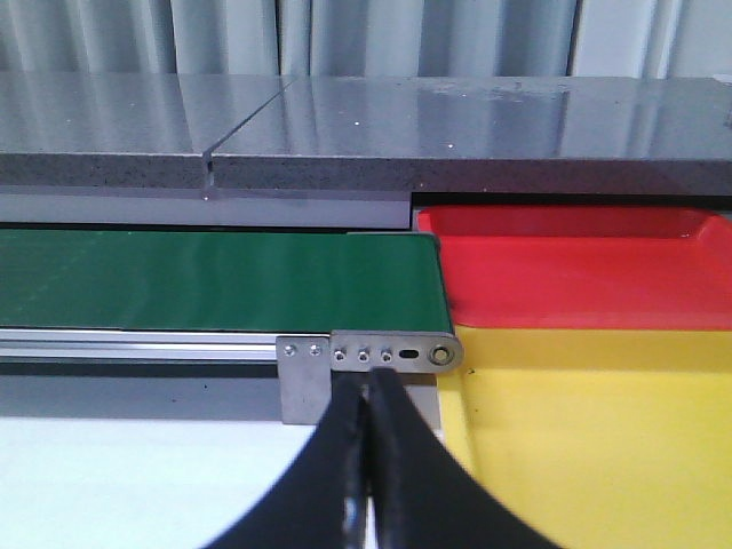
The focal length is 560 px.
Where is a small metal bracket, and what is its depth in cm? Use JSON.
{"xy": [303, 355], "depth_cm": 34.6}
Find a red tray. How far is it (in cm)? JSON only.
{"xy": [522, 265], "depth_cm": 56.7}
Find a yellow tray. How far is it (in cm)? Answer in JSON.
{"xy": [596, 431], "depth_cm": 35.9}
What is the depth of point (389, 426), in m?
0.09
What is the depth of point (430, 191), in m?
0.61
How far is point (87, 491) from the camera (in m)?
0.33
